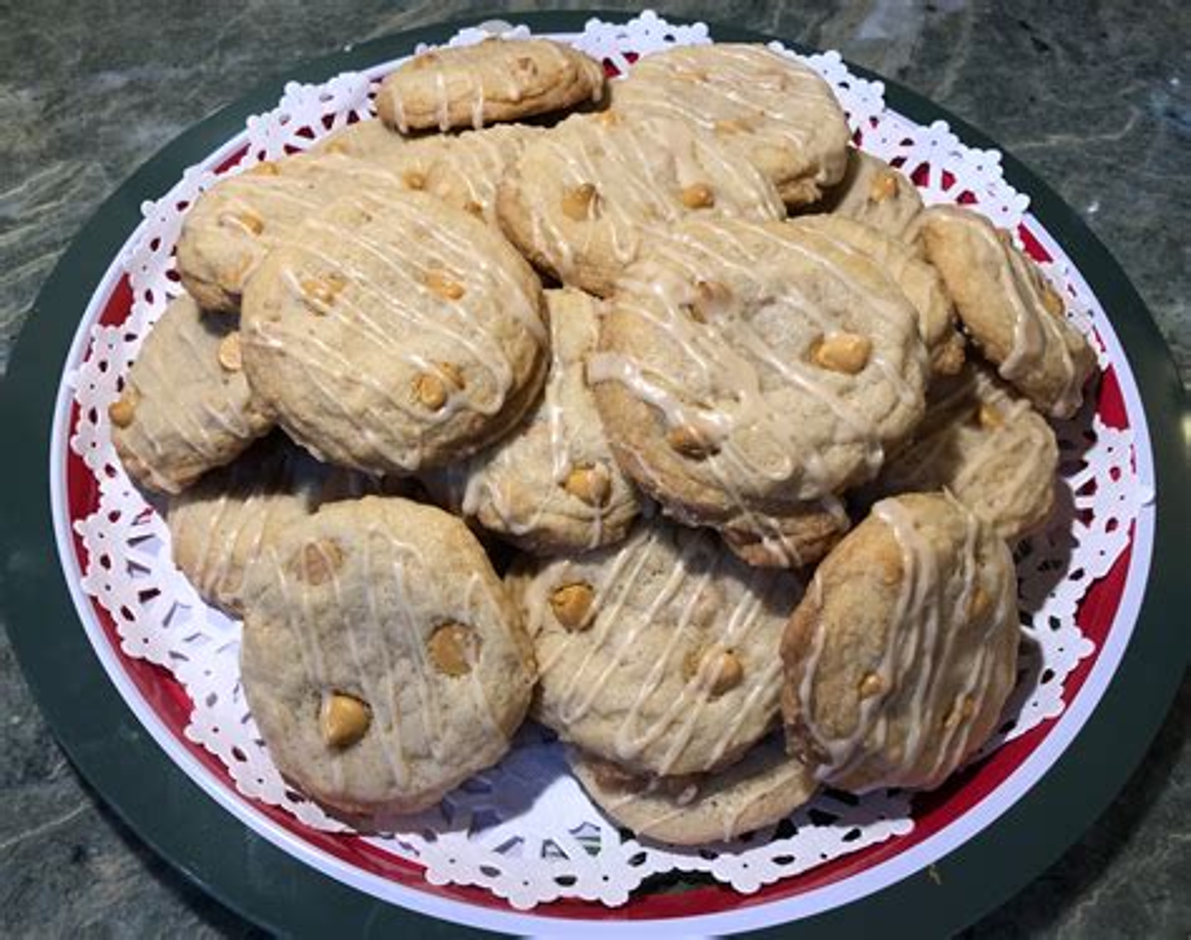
<question>Tell me the distance from the viewpoint to the spot at pixel <1172, 496>. Use cm.</question>
<answer>48.5 cm.</answer>
<question>What is the distance between the camera and the pile of cookie at pixel <606, 441>? Use cm.</question>
<answer>43.8 cm.</answer>
<question>How far from the camera would you say the white paper doily at pixel <536, 790> is? Use cm.</question>
<answer>45.4 cm.</answer>
<question>How far away does the round cookie at pixel <757, 380> sit from the point where this was shot? Use cm.</question>
<answer>42.7 cm.</answer>
<question>Give the depth of the spot at pixel <991, 456> relative to the camera. Use cm.</question>
<answer>46.7 cm.</answer>
<question>Find the depth of the spot at pixel <373, 420>. Use cm.</question>
<answer>42.8 cm.</answer>
<question>How far from the white paper doily at pixel <536, 790> is the pile of cookie at pixel <606, 441>? Use cm.</question>
<answer>8.4 cm.</answer>
